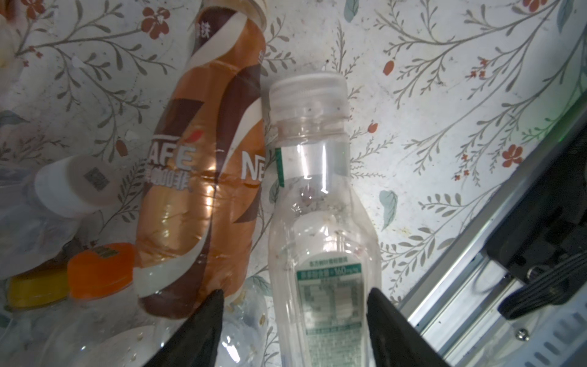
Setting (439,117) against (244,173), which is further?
(439,117)

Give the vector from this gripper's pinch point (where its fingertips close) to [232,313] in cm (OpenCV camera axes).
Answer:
(-3.5, 2.0, 2.6)

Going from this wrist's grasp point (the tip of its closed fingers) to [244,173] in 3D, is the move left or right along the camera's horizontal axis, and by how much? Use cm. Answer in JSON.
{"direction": "left", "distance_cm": 2.3}

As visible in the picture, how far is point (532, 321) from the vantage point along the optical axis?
159 mm

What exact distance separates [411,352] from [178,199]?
0.096 metres

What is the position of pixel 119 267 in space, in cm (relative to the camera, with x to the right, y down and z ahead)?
(-10.0, 4.5, 11.8)

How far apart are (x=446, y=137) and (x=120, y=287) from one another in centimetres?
22.3

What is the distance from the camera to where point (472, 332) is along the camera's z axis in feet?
0.547

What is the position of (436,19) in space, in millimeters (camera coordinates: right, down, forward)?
(91, -98, 131)

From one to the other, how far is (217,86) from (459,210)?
0.177 m

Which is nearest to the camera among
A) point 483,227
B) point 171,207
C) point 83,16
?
point 171,207

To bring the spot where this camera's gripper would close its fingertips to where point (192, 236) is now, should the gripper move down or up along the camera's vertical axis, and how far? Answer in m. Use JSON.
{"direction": "up", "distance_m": 0.030}

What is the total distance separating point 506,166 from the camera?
0.146 m

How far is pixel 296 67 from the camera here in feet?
0.442

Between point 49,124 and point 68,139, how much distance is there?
15 mm

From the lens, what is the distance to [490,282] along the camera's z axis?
161 millimetres

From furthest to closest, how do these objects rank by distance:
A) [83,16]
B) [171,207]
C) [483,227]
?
[483,227] > [83,16] > [171,207]

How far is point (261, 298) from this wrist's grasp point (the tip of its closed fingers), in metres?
0.073

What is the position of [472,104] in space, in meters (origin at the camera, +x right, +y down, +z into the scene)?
(0.121, -0.050, 0.139)

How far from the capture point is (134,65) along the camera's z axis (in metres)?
0.134

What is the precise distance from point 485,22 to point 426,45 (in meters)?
0.039

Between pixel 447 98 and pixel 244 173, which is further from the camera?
pixel 447 98

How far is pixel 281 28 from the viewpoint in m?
0.131

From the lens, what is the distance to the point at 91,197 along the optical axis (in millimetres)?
110

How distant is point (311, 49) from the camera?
0.133 meters

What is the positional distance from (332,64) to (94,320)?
19.9 centimetres
